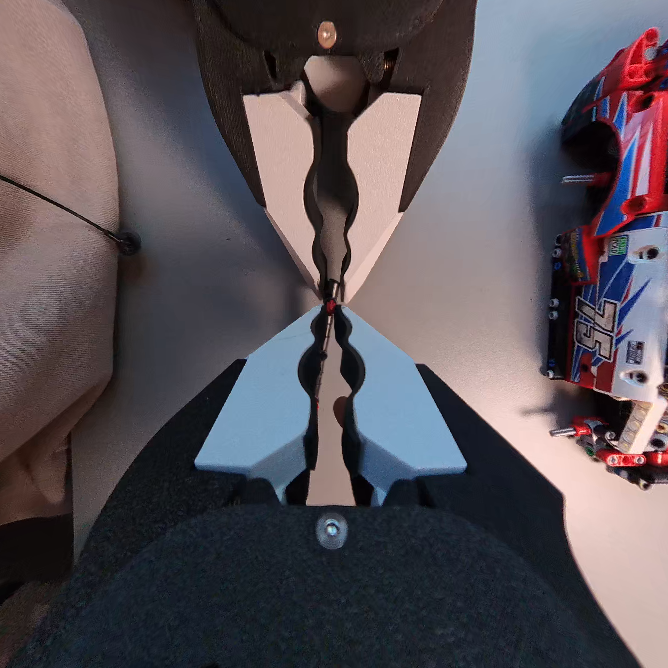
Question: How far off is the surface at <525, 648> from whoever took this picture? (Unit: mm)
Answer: 38 millimeters.

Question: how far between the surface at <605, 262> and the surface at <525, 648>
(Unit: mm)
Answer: 195 millimeters.

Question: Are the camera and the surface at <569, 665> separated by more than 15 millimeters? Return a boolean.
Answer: True

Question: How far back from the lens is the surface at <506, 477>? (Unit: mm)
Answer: 62 millimeters.

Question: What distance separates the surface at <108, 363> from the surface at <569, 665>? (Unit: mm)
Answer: 232 millimeters.

